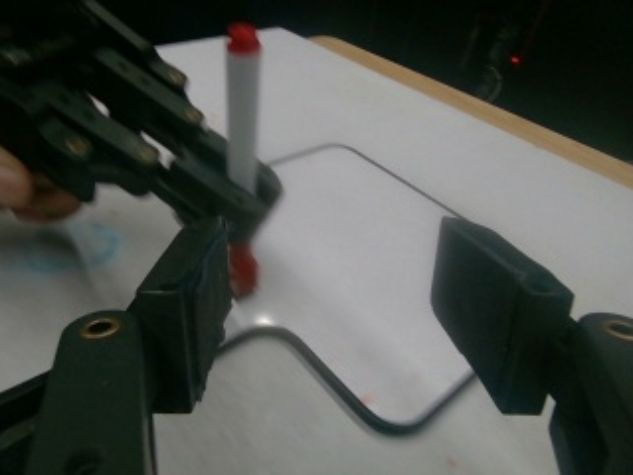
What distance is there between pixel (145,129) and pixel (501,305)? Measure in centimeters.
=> 15.3 cm
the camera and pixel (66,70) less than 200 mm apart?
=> yes
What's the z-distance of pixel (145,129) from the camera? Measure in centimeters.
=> 17.5 cm
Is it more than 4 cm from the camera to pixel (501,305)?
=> yes
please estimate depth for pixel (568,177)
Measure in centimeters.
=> 37.2 cm
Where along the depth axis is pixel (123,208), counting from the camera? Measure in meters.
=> 0.273 m
